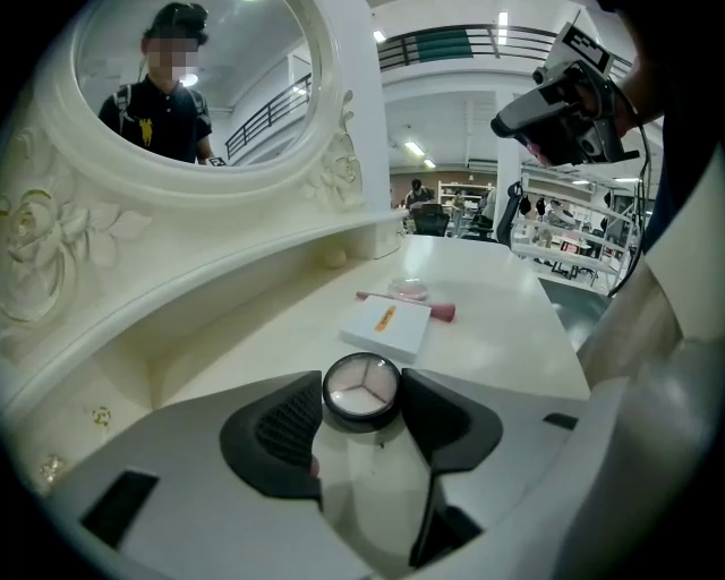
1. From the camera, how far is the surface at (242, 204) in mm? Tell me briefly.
Looks like 192 mm.
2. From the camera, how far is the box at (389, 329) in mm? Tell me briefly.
Looks like 148 mm.
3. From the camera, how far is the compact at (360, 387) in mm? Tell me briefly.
Looks like 87 mm.
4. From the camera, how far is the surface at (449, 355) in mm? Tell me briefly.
Looks like 129 mm.
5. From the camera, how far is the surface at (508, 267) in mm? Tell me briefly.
Looks like 279 mm.
